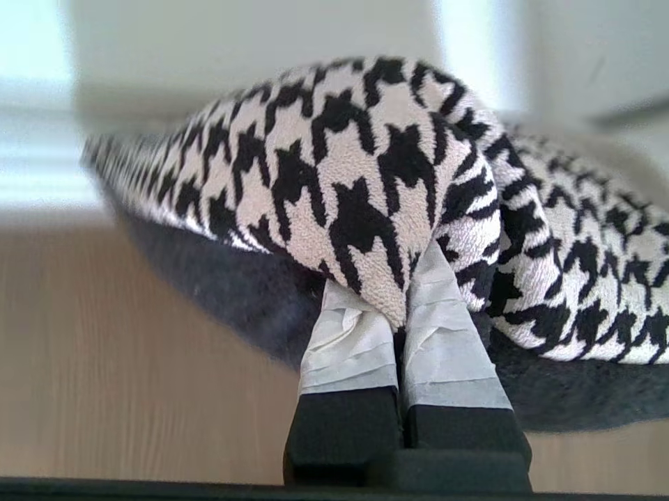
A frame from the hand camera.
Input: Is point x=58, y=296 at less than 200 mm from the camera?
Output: no
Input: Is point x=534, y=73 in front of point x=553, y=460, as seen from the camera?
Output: no
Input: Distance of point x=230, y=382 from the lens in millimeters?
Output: 542 mm
